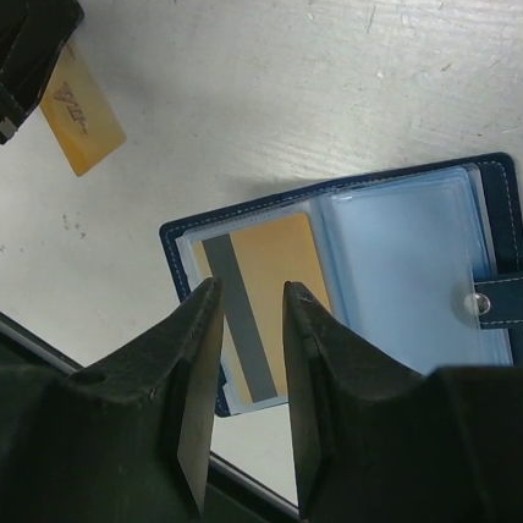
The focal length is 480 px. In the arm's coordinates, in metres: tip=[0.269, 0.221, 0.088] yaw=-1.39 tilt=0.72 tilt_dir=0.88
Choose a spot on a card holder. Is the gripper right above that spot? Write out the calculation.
Card holder: pixel (414, 256)
Where the gripper would land: (338, 222)
Error right in the picture ≈ 0.034 m
Error up in the picture ≈ -0.008 m
Picture right, in the arm's axes = (cos(yaw), sin(yaw)) = (cos(-1.39), sin(-1.39)) = (0.180, -0.984)
Picture up, in the arm's axes = (-sin(yaw), cos(yaw)) = (0.984, 0.180)
Move = error right × picture right + error up × picture up = 0.034 × (0.180, -0.984) + (-0.008) × (0.984, 0.180) = (-0.002, -0.035) m
Goal = tip + move = (0.269, 0.221) + (-0.002, -0.035) = (0.267, 0.186) m
Distance to move = √((-0.002)² + (-0.035)²) = 0.035 m
Lined up (within 0.02 m)? 0.035 ≥ 0.02, so no
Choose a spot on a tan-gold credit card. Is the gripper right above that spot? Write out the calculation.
Tan-gold credit card: pixel (86, 127)
Where the gripper would land: (338, 222)
Error right in the picture ≈ -0.168 m
Error up in the picture ≈ 0.028 m
Picture right, in the arm's axes = (cos(yaw), sin(yaw)) = (cos(-1.39), sin(-1.39)) = (0.180, -0.984)
Picture up, in the arm's axes = (-sin(yaw), cos(yaw)) = (0.984, 0.180)
Move = error right × picture right + error up × picture up = -0.168 × (0.180, -0.984) + 0.028 × (0.984, 0.180) = (-0.003, 0.170) m
Goal = tip + move = (0.269, 0.221) + (-0.003, 0.170) = (0.266, 0.391) m
Distance to move = √((-0.003)² + 0.170²) = 0.170 m
Lined up (within 0.02 m)? 0.170 ≥ 0.02, so no
